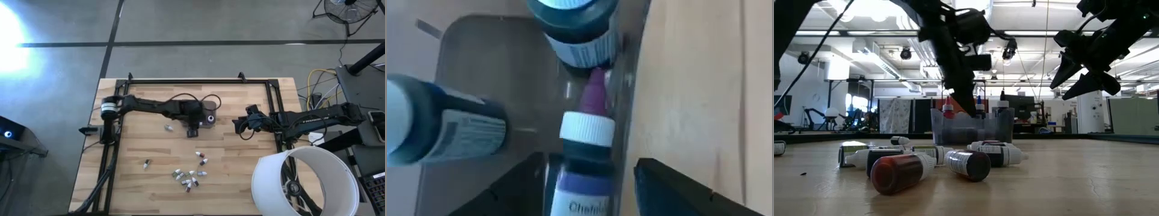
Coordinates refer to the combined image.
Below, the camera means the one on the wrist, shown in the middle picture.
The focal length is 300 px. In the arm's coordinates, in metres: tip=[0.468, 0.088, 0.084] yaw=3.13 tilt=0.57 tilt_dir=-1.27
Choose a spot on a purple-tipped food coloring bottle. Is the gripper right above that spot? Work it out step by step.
Purple-tipped food coloring bottle: pixel (585, 186)
Where the gripper would land: (598, 167)
Offset right in the image ~ -0.005 m
Offset up in the image ~ -0.008 m
Image right, in the arm's axes = (cos(yaw), sin(yaw)) = (cos(3.13), sin(3.13)) = (-1.000, 0.012)
Image up, in the arm's axes = (-sin(yaw), cos(yaw)) = (-0.012, -1.000)
Move = offset right * image right + offset up * image up = -0.005 * (-1.000, 0.012) + (-0.008) * (-0.012, -1.000) = (0.005, 0.008) m
New position = tip + move = (0.468, 0.088) + (0.005, 0.008) = (0.473, 0.096) m
Length of the move = sqrt(0.005**2 + 0.008**2) = 0.009 m
Lined up (within 0.02 m)? 0.009 < 0.02, so yes
